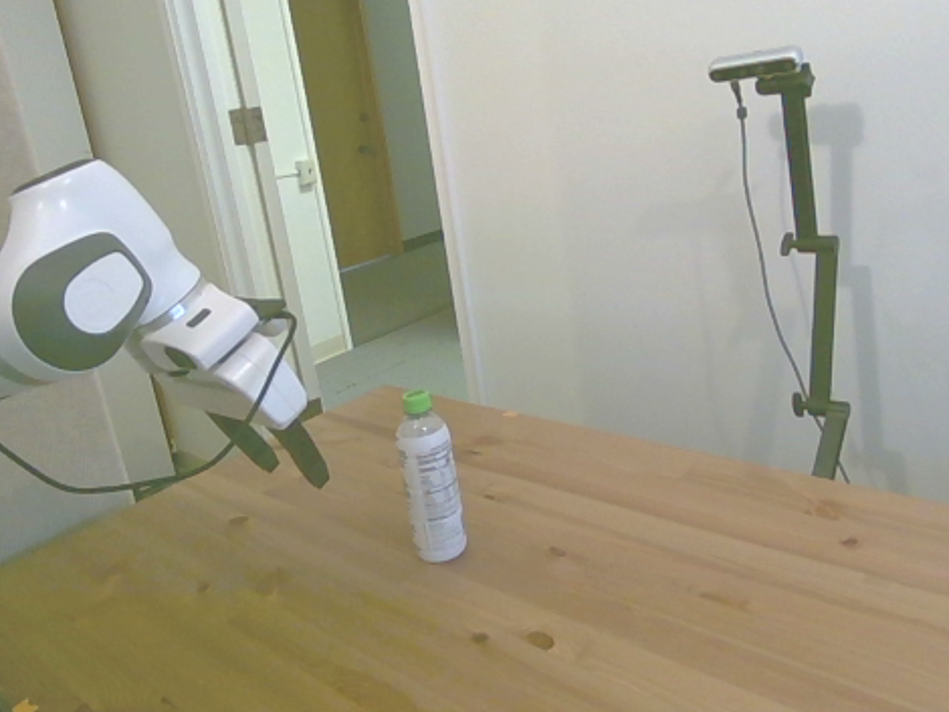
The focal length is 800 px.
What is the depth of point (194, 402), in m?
0.75
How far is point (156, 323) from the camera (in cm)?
64.6
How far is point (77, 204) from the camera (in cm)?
59.5
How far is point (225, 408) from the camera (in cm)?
71.5
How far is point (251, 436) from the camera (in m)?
0.80
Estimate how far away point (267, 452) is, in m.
0.81
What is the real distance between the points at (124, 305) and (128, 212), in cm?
8.2
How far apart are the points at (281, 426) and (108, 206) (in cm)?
23.2
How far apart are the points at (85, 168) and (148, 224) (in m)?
0.06
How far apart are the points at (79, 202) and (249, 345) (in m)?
0.17
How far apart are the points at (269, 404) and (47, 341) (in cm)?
17.2
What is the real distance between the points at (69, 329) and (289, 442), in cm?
22.4
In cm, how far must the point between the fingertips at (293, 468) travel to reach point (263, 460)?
4.1
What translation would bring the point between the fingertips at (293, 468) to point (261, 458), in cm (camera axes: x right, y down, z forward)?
-3.7, -0.6, 1.8
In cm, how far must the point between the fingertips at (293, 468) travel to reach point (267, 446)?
4.4
